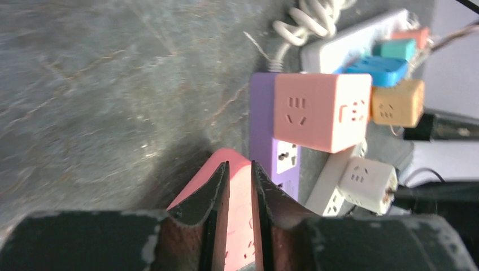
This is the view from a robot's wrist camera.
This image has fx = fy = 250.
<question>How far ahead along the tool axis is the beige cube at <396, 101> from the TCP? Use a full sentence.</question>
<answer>Depth-wise, along the approach, the beige cube at <396, 101> lies in front of the fingers by 0.183 meters.</answer>
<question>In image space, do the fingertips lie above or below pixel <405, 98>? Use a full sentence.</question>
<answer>In the photo, the fingertips are below pixel <405, 98>.</answer>
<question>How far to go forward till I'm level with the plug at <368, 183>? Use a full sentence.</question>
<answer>The forward distance from the fingertips along the gripper's pointing direction to the plug at <368, 183> is 0.077 meters.</answer>
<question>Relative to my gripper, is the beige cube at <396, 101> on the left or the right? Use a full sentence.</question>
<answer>The beige cube at <396, 101> is positioned to the gripper's right.</answer>
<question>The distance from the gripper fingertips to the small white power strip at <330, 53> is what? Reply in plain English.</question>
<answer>Straight-line range from the fingertips to the small white power strip at <330, 53>: 0.192 meters.</answer>
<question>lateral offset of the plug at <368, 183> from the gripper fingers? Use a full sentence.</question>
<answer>Centering the tool tip on the plug at <368, 183> calls for a sideways translation of 0.169 meters right.</answer>
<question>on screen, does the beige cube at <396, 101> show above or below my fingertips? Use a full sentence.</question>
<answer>The beige cube at <396, 101> appears above the fingertips in the shot.</answer>
